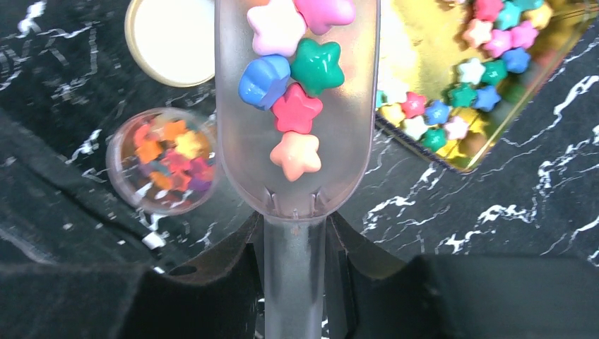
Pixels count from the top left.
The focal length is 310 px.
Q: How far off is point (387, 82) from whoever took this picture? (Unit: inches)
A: 11.0
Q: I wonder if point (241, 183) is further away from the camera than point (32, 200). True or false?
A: false
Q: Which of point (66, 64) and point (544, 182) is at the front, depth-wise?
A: point (66, 64)
